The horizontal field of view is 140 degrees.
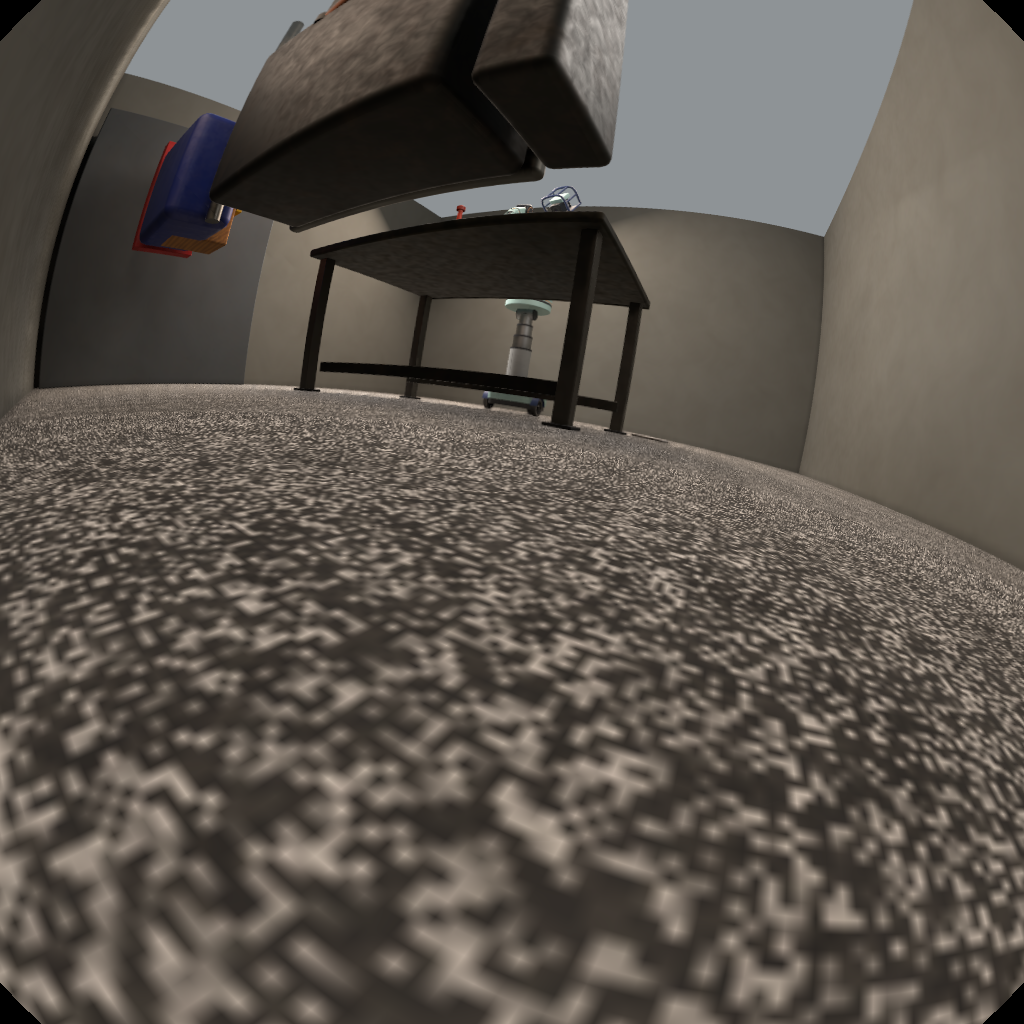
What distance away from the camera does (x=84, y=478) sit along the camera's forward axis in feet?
0.481

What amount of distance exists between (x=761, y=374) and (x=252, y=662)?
4.295 m

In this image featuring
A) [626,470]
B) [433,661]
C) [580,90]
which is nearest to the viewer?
[433,661]

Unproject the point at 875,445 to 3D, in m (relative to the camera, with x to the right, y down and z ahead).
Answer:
(1.963, -0.359, 1.645)

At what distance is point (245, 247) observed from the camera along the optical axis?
7.411ft

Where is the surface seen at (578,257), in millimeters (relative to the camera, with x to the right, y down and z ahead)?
(249, -954, 1360)

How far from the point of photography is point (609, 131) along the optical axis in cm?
84.5

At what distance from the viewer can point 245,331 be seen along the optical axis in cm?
255.3

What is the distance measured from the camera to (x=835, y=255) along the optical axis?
240.8 centimetres

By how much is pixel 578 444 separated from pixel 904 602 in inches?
27.52

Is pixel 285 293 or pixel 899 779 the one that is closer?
pixel 899 779

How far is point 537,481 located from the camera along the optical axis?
1.084 ft

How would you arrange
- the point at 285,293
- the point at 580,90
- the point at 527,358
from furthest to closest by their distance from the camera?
the point at 285,293, the point at 527,358, the point at 580,90

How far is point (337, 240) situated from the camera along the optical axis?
11.137 ft

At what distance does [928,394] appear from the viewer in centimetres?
108.6

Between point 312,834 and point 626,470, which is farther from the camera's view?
point 626,470

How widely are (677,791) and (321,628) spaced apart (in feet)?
0.274

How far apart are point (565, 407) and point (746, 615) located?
1423mm

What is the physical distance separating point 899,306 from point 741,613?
8.281 feet

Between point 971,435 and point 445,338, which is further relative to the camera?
point 445,338

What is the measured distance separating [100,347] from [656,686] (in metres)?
3.192

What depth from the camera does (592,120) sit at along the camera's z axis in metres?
0.741

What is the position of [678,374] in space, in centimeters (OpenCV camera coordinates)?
(162.4, -134.2, 372.2)
